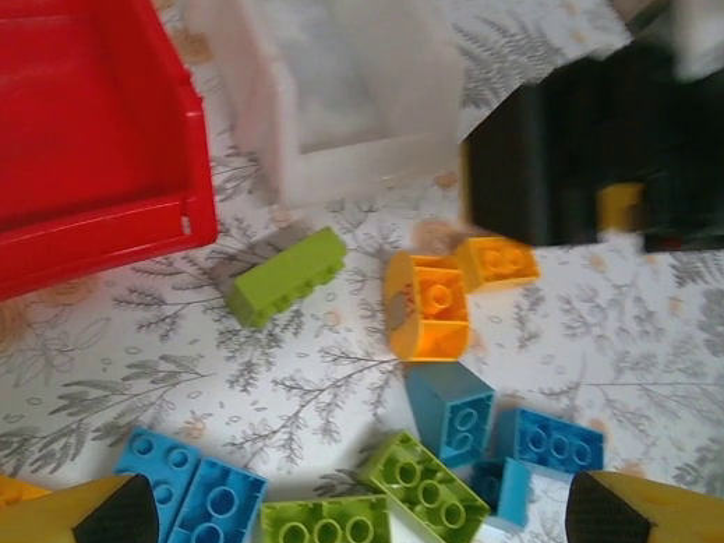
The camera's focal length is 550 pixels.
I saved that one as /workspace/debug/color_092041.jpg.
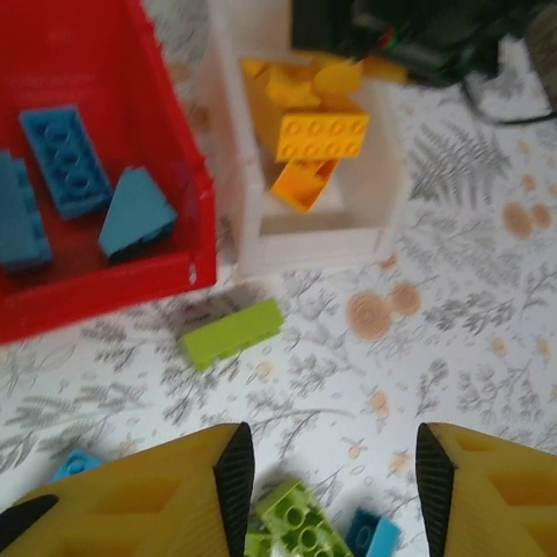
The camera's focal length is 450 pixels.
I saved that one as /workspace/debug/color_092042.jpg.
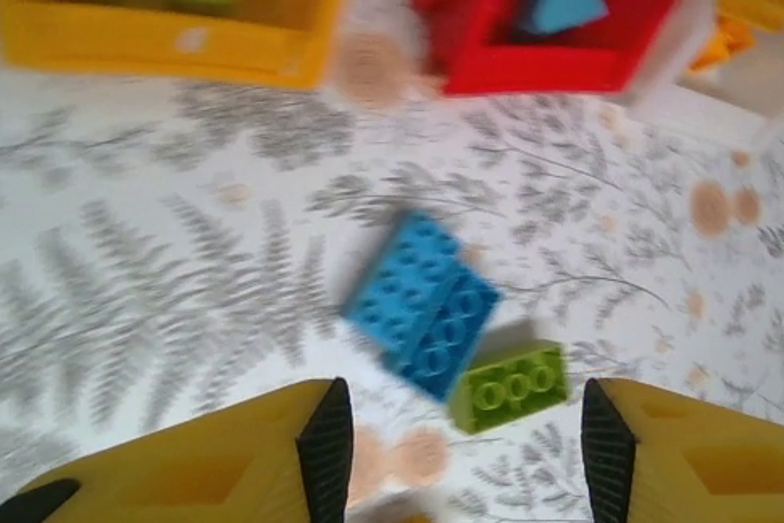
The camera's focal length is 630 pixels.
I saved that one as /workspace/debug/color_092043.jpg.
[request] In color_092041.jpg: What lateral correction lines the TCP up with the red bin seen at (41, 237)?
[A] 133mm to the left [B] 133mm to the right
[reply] A
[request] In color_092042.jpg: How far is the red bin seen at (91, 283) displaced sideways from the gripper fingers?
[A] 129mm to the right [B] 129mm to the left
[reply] B
